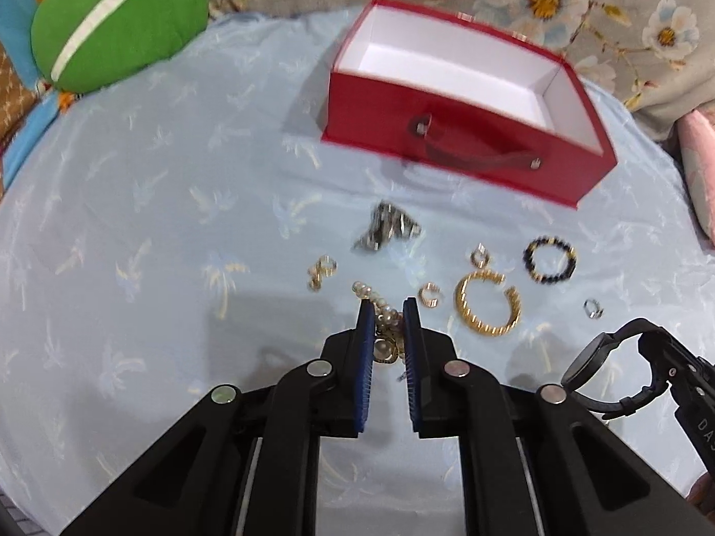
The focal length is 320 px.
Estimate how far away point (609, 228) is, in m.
0.355
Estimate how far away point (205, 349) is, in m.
0.185
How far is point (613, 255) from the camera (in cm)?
32.7
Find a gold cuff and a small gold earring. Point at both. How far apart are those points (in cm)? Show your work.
Gold cuff: at (487, 306), depth ≈ 25.3 cm
Small gold earring: at (319, 271), depth ≈ 24.2 cm
Offset in the image plane ≈ 14.2 cm
Depth offset = 25.3 - 24.2 = 1.1 cm
Straight-line distance = sqrt(offset in the image plane^2 + depth offset^2) = sqrt(14.2^2 + 1.1^2) = 14.2 cm
